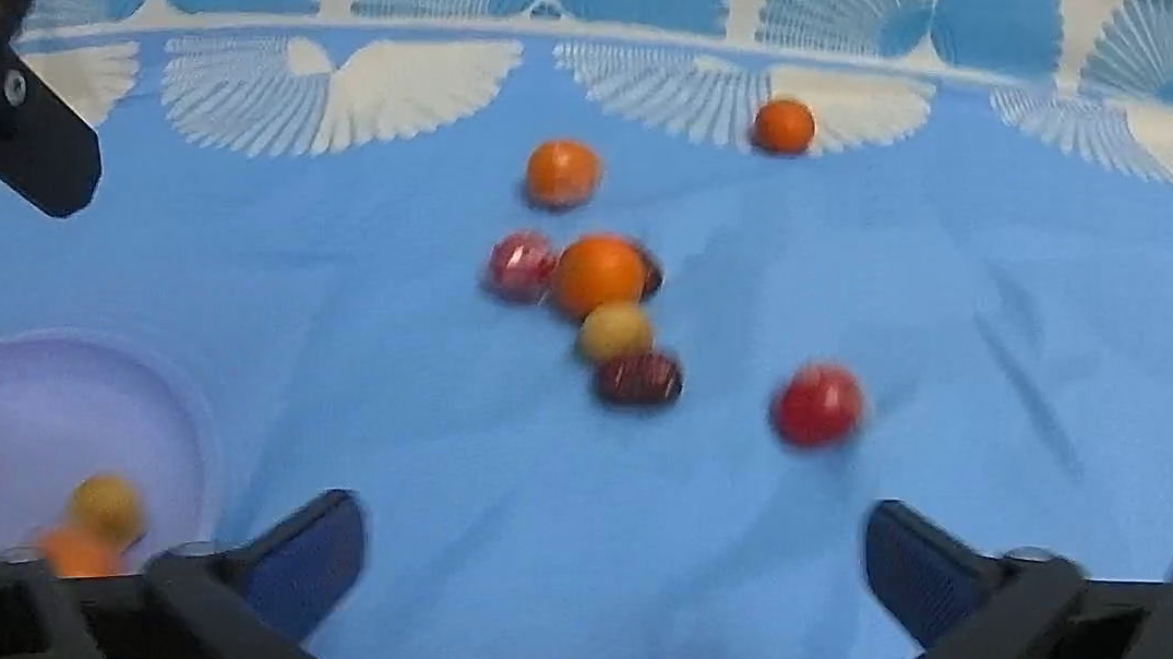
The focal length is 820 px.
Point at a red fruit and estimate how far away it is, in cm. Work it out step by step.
Pixel: (818, 406)
Endpoints: (785, 440), (851, 374)
Apparent size = sqrt((851 - 785)^2 + (440 - 374)^2) = 93 px
True size ≈ 3.4 cm
Distance = focal length * true size / apparent size = 820 * 3.4 / 93 = 30.0 cm
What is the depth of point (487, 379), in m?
0.315
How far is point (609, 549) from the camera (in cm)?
25.1
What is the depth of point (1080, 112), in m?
0.566
